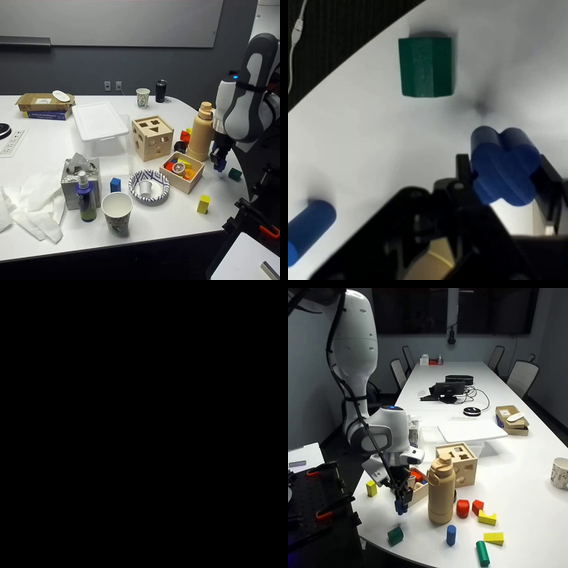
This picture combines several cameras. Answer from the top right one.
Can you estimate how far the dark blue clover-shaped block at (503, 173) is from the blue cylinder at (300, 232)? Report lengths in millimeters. About 187 mm, straight-line.
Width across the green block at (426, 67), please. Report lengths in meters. Something like 0.036 m.
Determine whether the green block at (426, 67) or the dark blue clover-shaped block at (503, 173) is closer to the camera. Closer: the dark blue clover-shaped block
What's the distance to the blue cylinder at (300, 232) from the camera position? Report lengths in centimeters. The depth is 23.9 cm.
